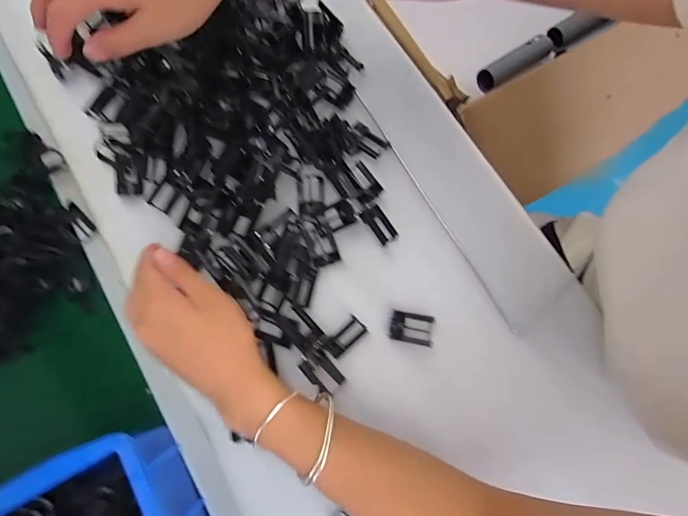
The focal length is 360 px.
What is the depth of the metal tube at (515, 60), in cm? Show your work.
Opposite edges: (477, 85), (552, 41)
Actual size ≈ 14.0 cm
Size in the image = sqrt((552 - 477)^2 + (85 - 41)^2) = 87 px
Distance = focal length * actual size / size in the image = 360 * 14.0 / 87 = 57.9 cm
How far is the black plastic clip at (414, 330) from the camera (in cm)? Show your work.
Opposite edges: (389, 323), (433, 331)
Actual size ≈ 4.5 cm
Size in the image = sqrt((433 - 389)^2 + (331 - 323)^2) = 45 px
Distance = focal length * actual size / size in the image = 360 * 4.5 / 45 = 36.0 cm
